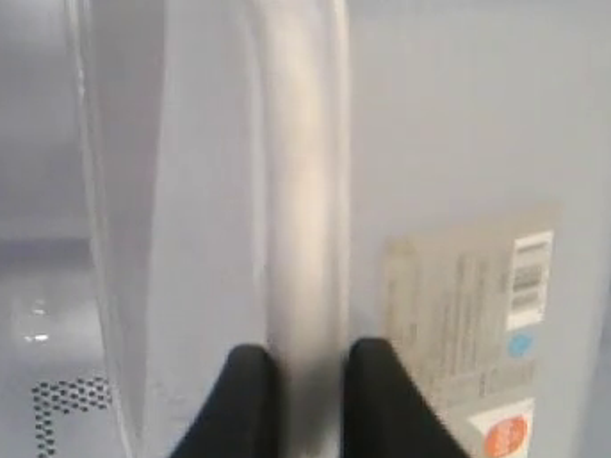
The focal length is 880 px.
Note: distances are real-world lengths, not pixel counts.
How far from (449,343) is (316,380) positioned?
38 millimetres

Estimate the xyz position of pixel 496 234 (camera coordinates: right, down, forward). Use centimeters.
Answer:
(2.9, 0.1, 13.4)

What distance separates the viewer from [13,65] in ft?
1.145

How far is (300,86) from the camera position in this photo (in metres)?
0.097

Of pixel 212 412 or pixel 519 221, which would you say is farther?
pixel 519 221

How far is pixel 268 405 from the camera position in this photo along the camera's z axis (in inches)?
4.09

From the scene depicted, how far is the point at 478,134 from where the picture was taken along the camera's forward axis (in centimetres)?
12.7

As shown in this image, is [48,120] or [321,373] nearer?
[321,373]

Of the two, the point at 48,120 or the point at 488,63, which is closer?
the point at 488,63

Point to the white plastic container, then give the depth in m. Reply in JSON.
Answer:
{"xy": [485, 50], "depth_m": 0.125}

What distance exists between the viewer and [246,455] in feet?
0.293

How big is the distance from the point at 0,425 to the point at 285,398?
0.848 feet

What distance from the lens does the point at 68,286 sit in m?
0.381

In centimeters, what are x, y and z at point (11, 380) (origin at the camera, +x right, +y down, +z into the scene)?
(-11.6, 5.9, 35.1)

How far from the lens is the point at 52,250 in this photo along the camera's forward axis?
1.279ft

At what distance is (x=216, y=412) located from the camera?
0.097 meters

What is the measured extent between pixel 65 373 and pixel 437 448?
294 mm

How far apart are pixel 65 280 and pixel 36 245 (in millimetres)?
22
